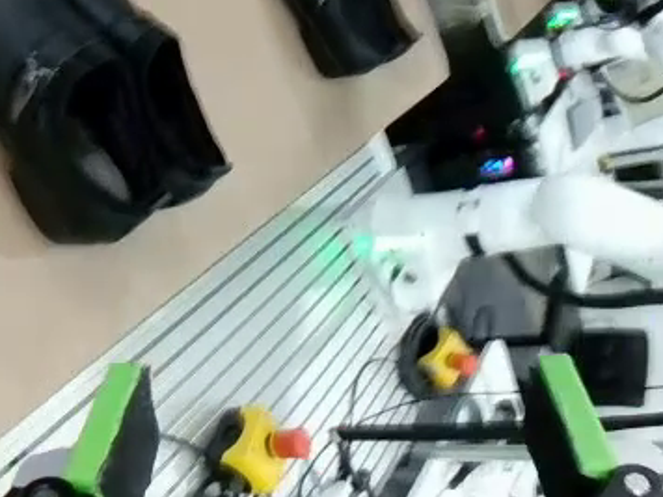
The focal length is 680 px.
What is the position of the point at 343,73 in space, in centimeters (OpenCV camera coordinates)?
(1.4, -21.0, 79.6)

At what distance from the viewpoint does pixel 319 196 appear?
1.02 m

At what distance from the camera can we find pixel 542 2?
7.904 feet

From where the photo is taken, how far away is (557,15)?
101.36 inches

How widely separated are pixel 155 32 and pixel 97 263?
0.18 m

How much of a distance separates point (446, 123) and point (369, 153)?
1032mm

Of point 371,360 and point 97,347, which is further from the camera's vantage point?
point 371,360

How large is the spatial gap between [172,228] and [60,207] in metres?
0.16

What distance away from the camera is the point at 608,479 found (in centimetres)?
10.2

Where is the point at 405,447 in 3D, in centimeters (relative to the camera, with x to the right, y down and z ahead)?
(12.4, 34.3, 112.3)

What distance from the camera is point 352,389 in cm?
103.1

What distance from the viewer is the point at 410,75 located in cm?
102.1

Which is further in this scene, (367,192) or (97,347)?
(367,192)

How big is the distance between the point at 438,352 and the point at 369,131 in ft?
1.46

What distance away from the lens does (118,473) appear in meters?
0.12

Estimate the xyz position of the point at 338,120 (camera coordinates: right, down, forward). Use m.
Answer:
(0.008, -0.159, 0.828)

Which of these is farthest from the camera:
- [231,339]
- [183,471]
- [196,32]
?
[231,339]

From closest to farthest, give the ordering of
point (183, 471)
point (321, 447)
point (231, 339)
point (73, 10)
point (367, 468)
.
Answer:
point (73, 10), point (183, 471), point (231, 339), point (321, 447), point (367, 468)

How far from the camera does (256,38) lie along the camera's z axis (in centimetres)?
70.8

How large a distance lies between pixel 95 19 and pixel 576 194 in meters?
0.68

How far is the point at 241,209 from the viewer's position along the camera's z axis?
65.8cm

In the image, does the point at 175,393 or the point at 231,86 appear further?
the point at 175,393

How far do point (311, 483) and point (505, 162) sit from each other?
217.2 centimetres
